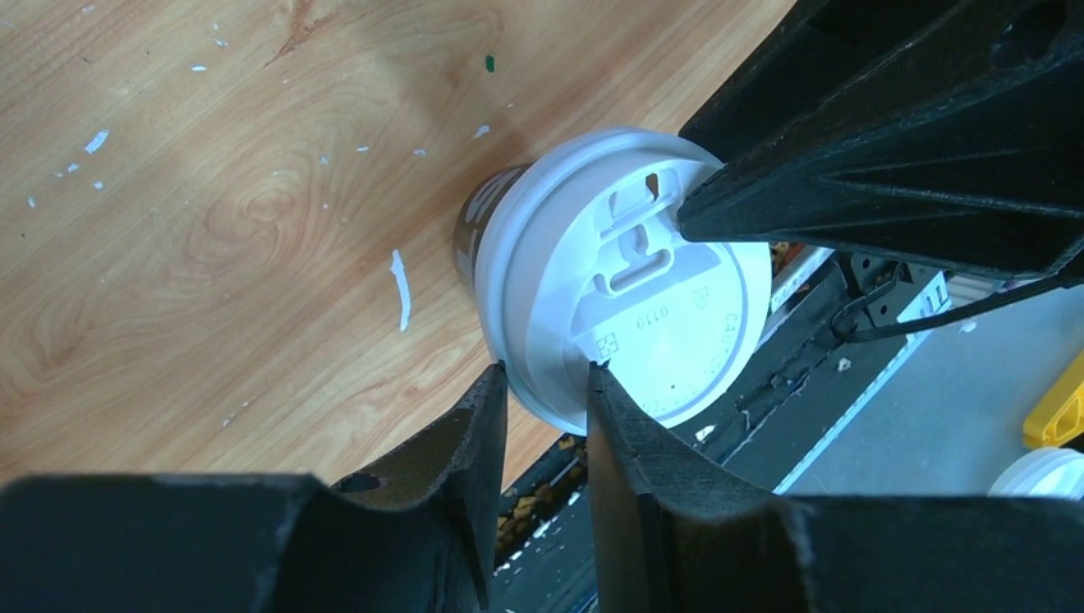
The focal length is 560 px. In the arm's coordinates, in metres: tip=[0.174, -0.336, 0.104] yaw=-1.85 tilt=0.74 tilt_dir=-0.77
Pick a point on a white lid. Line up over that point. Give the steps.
White lid: pixel (596, 290)
Going straight down, the gripper lands at: (546, 376)
Error right in the picture ≈ 0.011 m
Error up in the picture ≈ 0.024 m
Picture right, in the arm's axes = (cos(yaw), sin(yaw)) = (cos(-1.85), sin(-1.85)) = (-0.276, -0.961)
Picture up, in the arm's axes = (-sin(yaw), cos(yaw)) = (0.961, -0.276)
Move = error right × picture right + error up × picture up = 0.011 × (-0.276, -0.961) + 0.024 × (0.961, -0.276) = (0.020, -0.017) m
Goal = tip + move = (0.174, -0.336) + (0.020, -0.017) = (0.194, -0.353) m
Length of the move = √(0.020² + (-0.017)²) = 0.026 m
Lined up already (within 0.02 m)? 0.026 ≥ 0.02, so no
